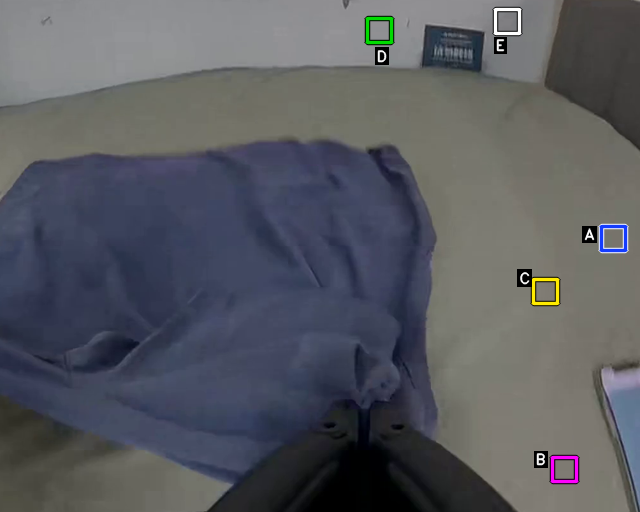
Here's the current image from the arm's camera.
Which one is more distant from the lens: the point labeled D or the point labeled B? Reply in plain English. The point labeled D, I'd say.
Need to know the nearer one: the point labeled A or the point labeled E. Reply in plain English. The point labeled A, it seems.
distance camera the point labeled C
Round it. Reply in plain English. About 11 inches from the camera.
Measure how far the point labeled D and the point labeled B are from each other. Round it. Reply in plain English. It comes to 40 inches.
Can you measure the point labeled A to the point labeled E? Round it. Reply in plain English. Roughly 32 inches.
